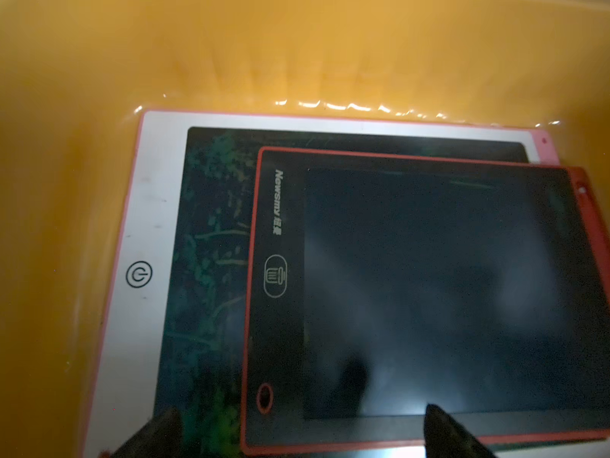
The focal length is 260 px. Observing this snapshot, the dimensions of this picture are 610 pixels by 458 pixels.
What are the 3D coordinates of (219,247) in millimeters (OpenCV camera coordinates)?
(-44, 9, 133)

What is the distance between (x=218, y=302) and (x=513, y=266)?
0.163m

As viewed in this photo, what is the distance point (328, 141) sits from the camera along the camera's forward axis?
0.489 ft

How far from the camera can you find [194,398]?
0.120 meters

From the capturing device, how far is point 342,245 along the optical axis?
136 mm

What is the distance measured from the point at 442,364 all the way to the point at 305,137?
135 mm

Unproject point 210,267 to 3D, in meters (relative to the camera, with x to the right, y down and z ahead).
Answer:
(-0.048, 0.018, 0.131)

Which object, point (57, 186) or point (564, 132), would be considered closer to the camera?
point (57, 186)

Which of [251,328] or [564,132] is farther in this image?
[564,132]

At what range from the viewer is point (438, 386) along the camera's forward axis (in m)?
0.129

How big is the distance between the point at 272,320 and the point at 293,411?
39 millimetres

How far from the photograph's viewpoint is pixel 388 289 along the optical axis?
13.4 centimetres

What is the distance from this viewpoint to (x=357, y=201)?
5.59 inches

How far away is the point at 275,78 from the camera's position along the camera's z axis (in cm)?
14.4

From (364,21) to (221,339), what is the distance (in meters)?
0.161

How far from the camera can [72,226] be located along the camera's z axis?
0.124 meters

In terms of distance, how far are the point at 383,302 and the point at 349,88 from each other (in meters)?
0.117

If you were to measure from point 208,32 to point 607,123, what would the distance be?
0.766ft

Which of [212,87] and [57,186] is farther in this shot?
[212,87]

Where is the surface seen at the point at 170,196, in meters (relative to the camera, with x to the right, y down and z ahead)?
(-0.071, -0.016, 0.135)

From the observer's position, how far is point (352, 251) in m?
0.136
